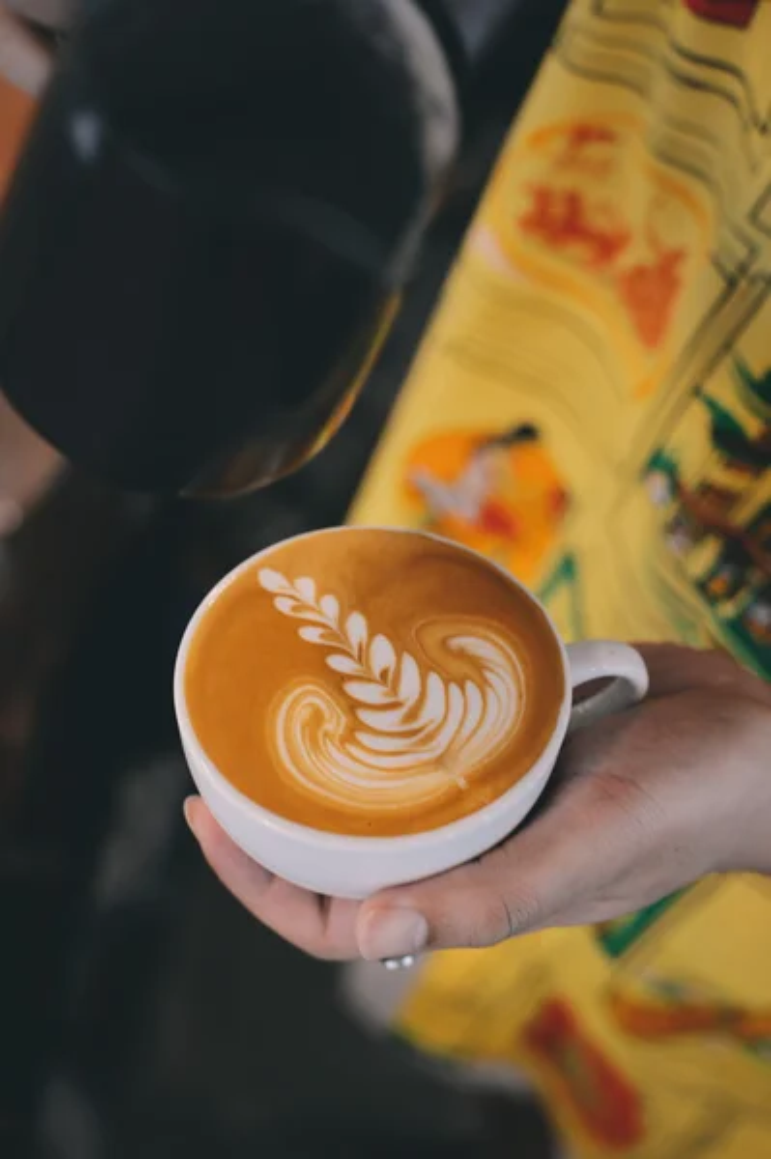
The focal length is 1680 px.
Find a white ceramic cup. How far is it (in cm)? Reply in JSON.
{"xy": [422, 848], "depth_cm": 42.4}
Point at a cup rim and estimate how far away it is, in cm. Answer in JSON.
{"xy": [344, 837], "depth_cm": 42.3}
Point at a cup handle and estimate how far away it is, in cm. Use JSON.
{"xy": [605, 669], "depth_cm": 46.3}
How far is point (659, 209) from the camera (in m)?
0.543
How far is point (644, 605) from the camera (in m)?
0.591
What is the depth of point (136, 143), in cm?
37.5
